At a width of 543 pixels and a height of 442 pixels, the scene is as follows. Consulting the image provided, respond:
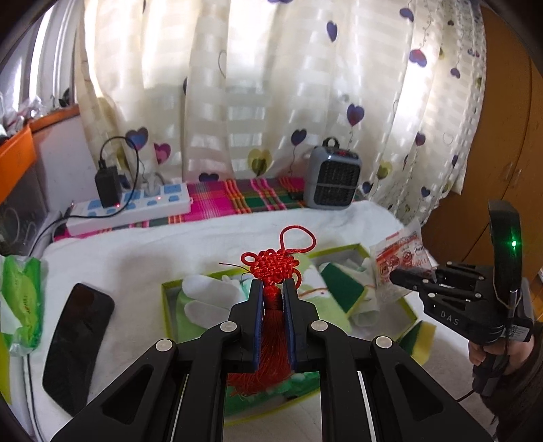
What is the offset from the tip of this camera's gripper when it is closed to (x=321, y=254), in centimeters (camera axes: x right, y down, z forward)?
(6.7, -0.3, 14.1)

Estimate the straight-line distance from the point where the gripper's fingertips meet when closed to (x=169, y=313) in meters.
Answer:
0.122

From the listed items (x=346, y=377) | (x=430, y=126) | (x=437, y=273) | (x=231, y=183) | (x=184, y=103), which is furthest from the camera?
(x=430, y=126)

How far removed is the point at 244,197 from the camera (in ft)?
1.400

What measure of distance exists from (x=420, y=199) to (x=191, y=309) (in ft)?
3.144

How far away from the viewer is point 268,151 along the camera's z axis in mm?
447

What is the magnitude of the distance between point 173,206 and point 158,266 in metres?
0.128

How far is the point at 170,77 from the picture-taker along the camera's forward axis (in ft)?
0.896

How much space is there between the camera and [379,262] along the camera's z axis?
233 millimetres

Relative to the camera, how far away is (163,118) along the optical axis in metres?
0.314

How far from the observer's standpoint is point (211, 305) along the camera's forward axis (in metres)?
0.180

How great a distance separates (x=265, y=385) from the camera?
0.096m

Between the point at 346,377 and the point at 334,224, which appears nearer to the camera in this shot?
the point at 346,377

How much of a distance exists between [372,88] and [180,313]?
0.601 meters

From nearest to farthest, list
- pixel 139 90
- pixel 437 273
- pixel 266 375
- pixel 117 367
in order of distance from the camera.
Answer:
pixel 266 375 < pixel 117 367 < pixel 437 273 < pixel 139 90

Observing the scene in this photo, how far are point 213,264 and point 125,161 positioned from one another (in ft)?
0.948

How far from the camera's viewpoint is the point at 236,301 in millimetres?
188

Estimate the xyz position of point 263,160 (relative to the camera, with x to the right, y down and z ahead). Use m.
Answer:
(-0.017, -0.161, 0.462)

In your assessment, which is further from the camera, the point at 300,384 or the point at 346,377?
the point at 300,384

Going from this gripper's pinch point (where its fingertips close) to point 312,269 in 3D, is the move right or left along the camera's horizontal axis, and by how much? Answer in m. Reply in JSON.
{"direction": "right", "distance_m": 0.043}

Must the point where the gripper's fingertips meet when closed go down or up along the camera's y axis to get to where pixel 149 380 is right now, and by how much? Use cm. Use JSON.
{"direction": "down", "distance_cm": 1.8}

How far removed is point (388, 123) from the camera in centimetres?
43.7

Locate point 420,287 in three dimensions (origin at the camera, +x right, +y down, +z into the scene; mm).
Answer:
(144, 54, 158)

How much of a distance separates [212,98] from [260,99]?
105mm

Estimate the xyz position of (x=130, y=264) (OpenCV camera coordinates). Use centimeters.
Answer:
(-18.9, 4.5, 23.3)

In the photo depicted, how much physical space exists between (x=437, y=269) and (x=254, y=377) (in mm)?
212

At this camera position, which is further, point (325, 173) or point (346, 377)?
point (325, 173)
